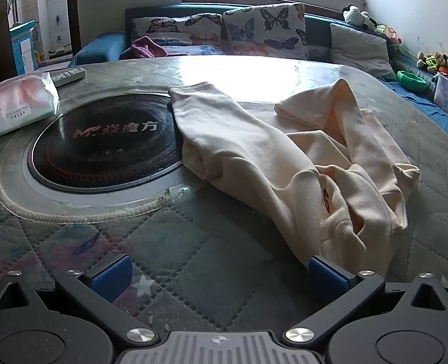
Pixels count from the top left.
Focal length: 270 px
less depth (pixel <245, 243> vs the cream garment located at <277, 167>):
Pixel <245, 243>
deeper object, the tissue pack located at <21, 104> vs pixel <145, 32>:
Pixel <145, 32>
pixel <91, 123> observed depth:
0.346 m
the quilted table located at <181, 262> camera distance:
0.188 m
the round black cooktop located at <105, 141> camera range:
0.310 m
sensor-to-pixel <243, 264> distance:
0.191 m
